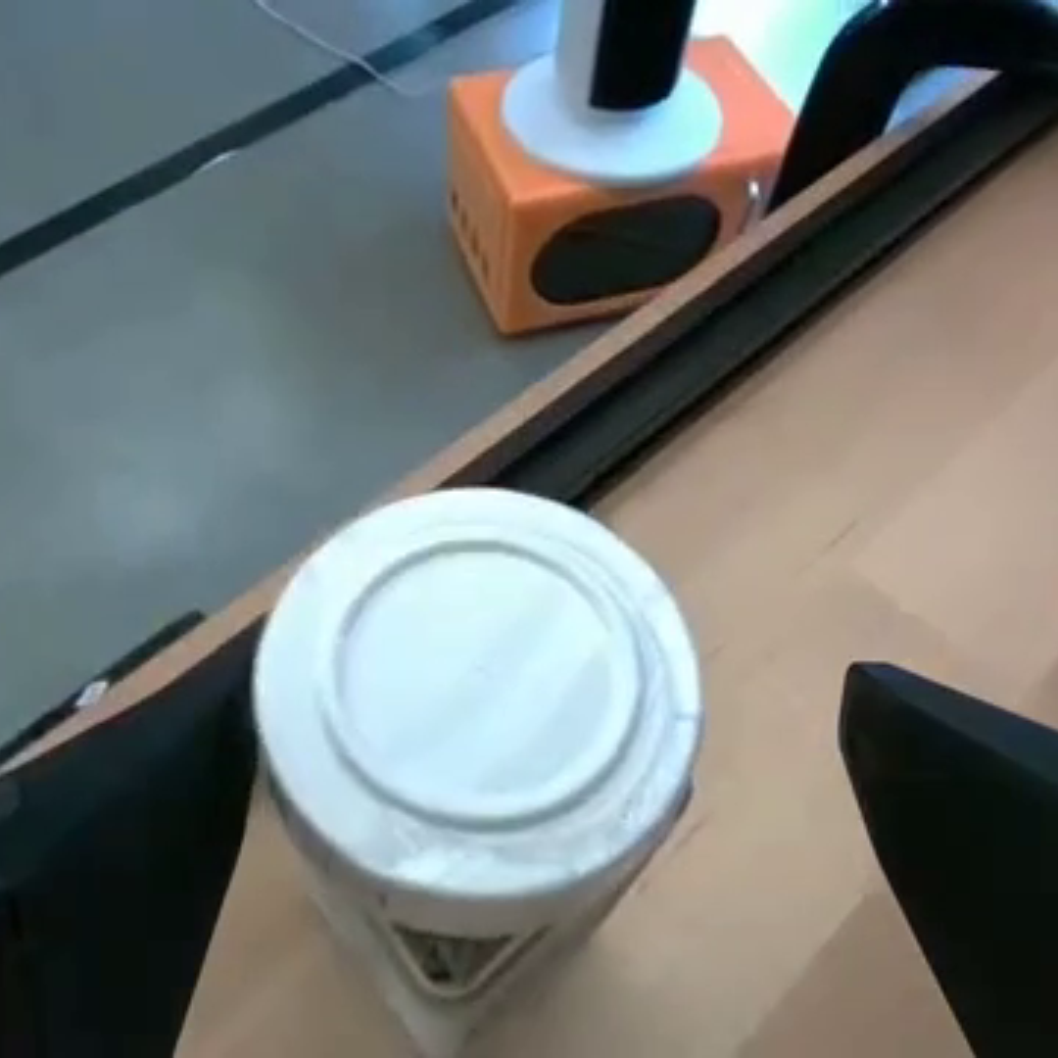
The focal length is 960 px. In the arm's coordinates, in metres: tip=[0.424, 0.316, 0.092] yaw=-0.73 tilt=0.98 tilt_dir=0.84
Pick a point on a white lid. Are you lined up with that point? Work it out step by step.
White lid: pixel (474, 692)
Going straight down, the gripper lands at: (526, 704)
Gap right in the picture: about -0.007 m
Gap up in the picture: about -0.007 m
Picture right, in the arm's axes = (cos(yaw), sin(yaw)) = (cos(-0.73), sin(-0.73)) = (0.745, -0.667)
Picture up, in the arm's axes = (-sin(yaw), cos(yaw)) = (0.667, 0.745)
Move = gap right * picture right + gap up * picture up = -0.007 * (0.745, -0.667) + (-0.007) * (0.667, 0.745) = (-0.010, -0.001) m
Goal = tip + move = (0.424, 0.316) + (-0.010, -0.001) = (0.414, 0.315) m
Distance to move = sqrt((-0.010)^2 + (-0.001)^2) = 0.010 m
Lined up (within 0.02 m)? 0.010 < 0.02, so yes
